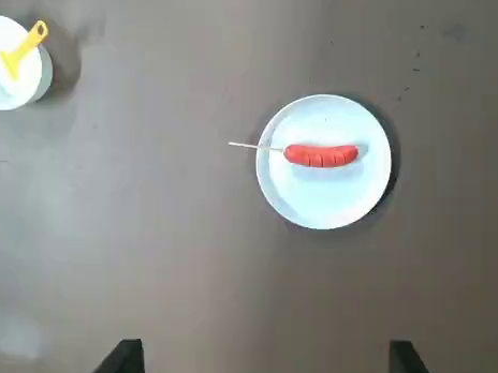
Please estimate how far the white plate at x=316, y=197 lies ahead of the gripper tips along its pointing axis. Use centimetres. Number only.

43.9

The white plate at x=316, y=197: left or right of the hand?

right

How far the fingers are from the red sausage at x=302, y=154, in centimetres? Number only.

41.4

